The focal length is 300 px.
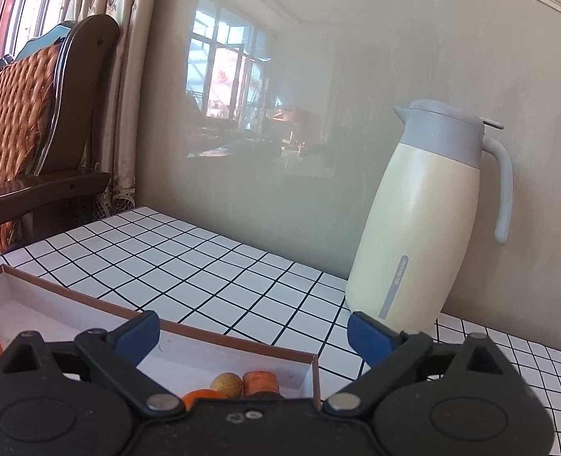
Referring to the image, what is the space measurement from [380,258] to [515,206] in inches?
9.98

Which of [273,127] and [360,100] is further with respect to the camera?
[273,127]

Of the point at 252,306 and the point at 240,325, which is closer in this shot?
the point at 240,325

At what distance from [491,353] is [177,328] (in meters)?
0.217

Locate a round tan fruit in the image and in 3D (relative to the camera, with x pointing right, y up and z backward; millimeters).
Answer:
(225, 384), at (-38, -114, -201)

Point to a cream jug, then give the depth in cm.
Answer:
[427, 225], 29.6 cm

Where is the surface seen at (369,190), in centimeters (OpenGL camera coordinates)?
(13.4, 5.7, -44.9)

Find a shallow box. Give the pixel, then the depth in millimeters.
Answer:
(220, 339), 228 millimeters

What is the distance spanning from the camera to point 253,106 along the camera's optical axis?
0.487 meters

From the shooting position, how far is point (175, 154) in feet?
1.868

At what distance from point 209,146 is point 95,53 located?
1.024ft

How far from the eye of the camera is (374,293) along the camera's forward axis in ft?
1.097

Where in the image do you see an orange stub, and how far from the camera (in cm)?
(259, 381), 21.5 cm

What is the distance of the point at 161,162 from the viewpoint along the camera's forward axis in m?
0.587

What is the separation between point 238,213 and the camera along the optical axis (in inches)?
21.43

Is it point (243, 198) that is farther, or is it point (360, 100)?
point (243, 198)

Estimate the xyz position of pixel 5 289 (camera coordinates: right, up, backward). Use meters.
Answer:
(-0.289, -0.061, -0.224)

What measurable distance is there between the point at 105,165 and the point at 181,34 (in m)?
0.312

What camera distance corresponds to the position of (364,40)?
393 mm

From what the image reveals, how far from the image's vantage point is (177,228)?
0.514 m

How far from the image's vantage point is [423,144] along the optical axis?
292 millimetres
